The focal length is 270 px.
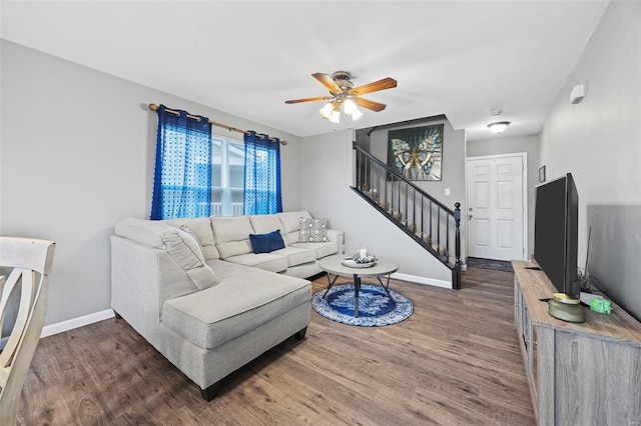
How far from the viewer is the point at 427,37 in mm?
2047

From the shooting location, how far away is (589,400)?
1133 millimetres

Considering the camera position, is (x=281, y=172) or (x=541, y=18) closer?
(x=541, y=18)

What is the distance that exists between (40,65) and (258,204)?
268 centimetres

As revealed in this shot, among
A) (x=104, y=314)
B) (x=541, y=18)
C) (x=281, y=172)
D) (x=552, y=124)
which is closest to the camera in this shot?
(x=541, y=18)

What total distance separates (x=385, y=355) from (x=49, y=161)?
129 inches

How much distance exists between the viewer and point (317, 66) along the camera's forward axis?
2.46 m

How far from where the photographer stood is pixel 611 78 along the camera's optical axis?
1.65m

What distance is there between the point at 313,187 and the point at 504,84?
3180 millimetres

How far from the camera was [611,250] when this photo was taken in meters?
1.62

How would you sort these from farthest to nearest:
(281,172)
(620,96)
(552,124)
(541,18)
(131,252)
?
(281,172), (552,124), (131,252), (541,18), (620,96)

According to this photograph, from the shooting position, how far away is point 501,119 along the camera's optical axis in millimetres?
3973

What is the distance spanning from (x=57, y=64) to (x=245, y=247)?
99.8 inches

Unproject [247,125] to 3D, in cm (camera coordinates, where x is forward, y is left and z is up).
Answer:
(414, 112, 136)

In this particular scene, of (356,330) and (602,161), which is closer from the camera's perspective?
(602,161)

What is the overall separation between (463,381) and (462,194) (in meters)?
3.45

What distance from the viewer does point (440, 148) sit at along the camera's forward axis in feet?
15.6

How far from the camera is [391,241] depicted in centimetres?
418

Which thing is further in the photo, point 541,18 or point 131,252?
point 131,252

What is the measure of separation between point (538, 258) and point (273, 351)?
2.23m

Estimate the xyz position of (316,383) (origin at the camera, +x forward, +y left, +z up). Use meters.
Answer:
(1.75, 0.02, -1.12)

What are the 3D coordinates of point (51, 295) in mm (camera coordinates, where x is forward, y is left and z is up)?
(2367, 2382, -732)

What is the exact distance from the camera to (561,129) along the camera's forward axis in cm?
285
